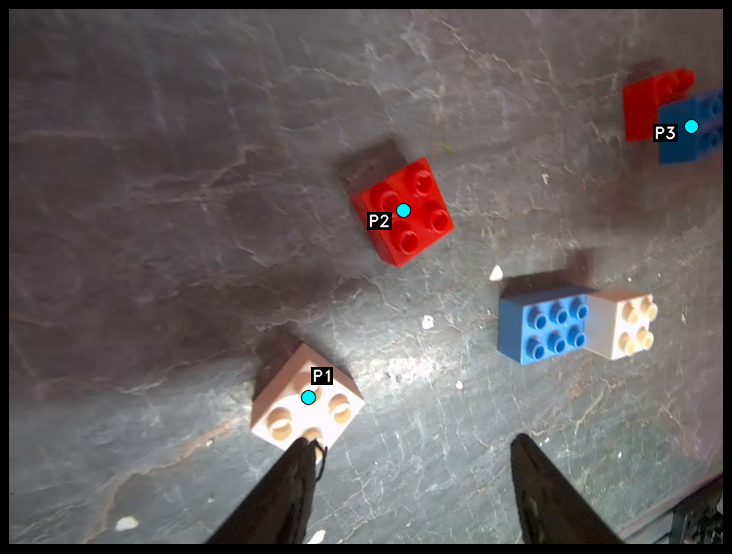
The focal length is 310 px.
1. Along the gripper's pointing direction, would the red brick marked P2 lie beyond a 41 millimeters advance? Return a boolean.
true
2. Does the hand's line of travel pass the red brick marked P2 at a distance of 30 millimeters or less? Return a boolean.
false
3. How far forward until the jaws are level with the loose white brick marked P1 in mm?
25
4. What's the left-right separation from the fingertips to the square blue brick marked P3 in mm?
154 right
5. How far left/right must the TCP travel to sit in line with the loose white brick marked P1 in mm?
41 left
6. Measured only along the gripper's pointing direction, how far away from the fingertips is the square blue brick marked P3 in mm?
124
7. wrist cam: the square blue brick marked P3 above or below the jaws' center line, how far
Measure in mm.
82 up
